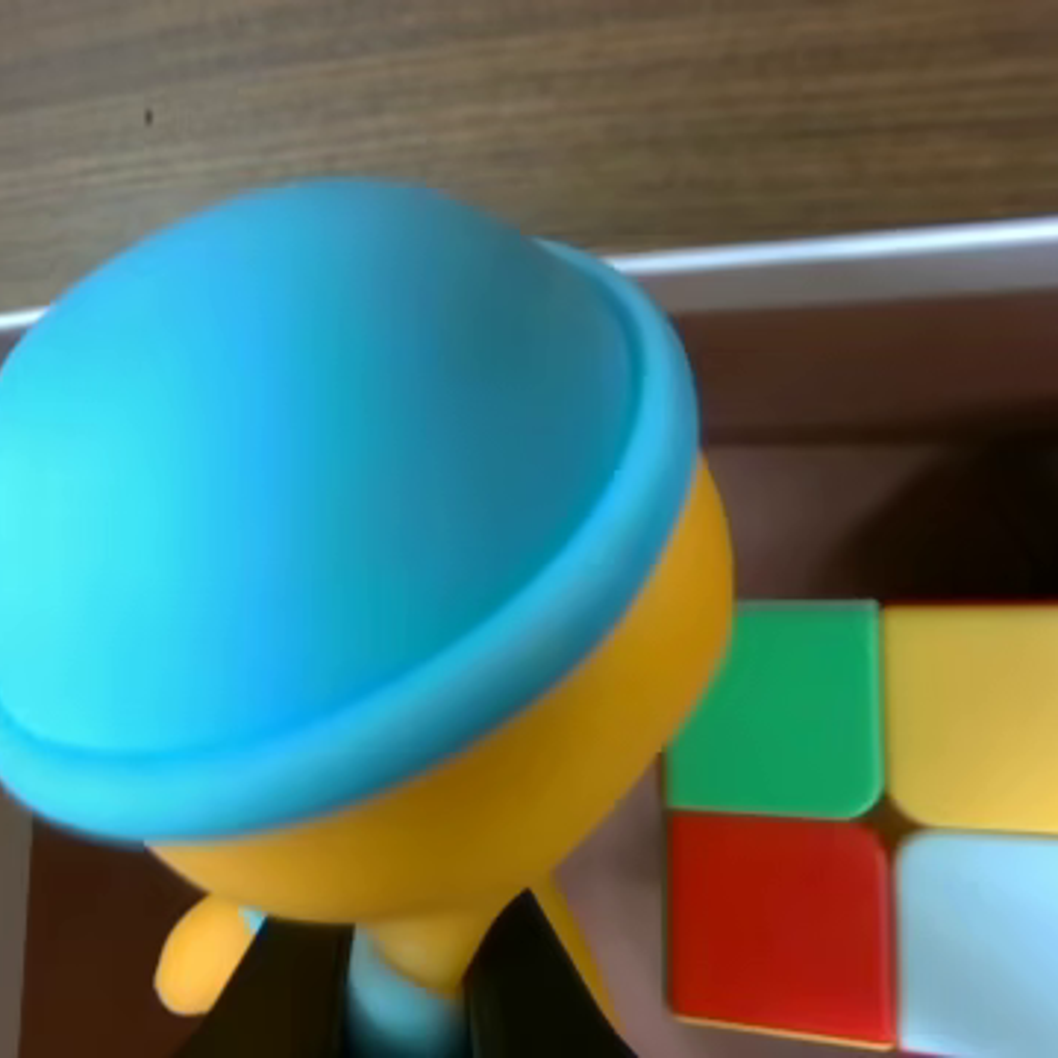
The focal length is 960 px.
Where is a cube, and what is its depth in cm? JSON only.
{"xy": [1009, 677], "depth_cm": 10.8}
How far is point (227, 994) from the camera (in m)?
0.062
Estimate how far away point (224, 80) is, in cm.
21.1
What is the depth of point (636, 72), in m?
0.178
